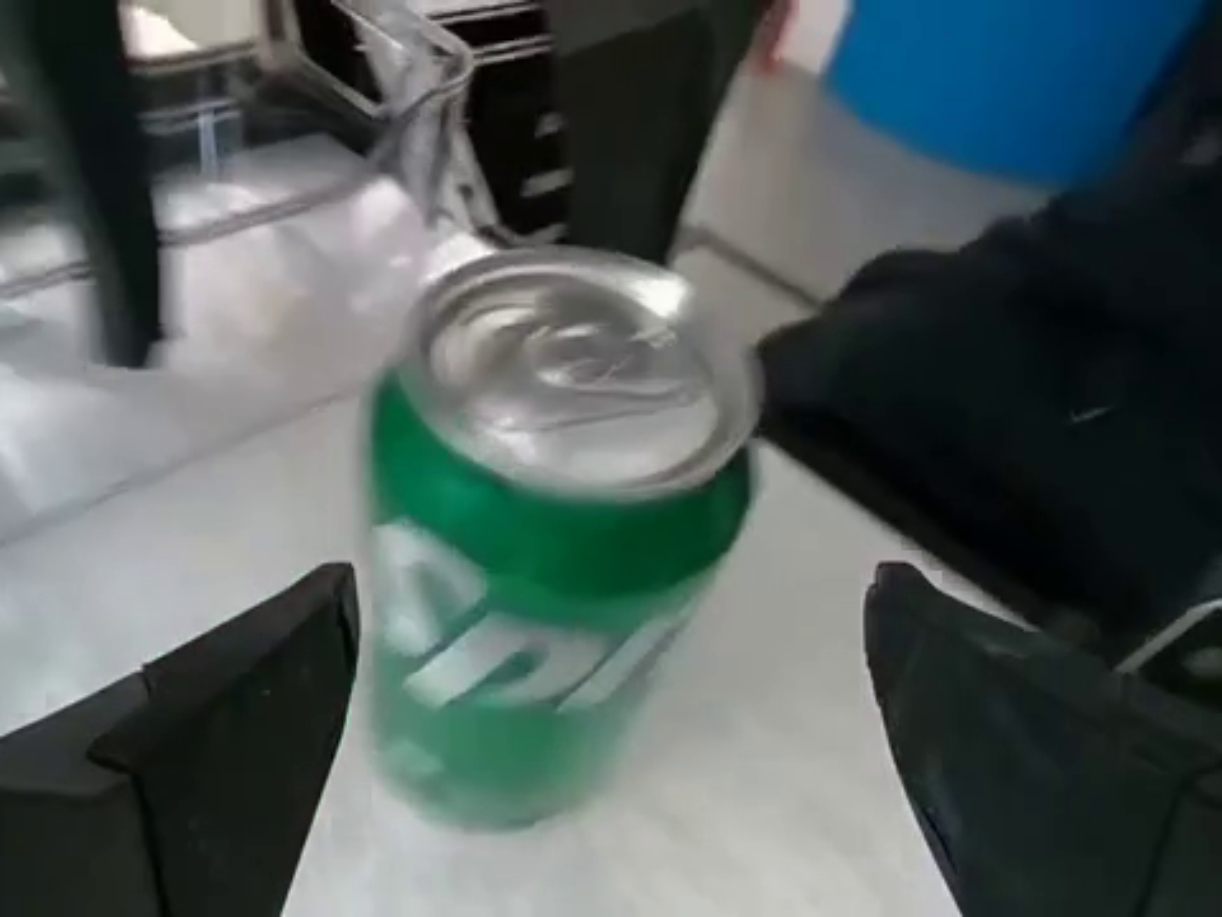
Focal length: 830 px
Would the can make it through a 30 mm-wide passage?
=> No
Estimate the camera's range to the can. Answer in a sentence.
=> It's roughly 110 mm from the lens.
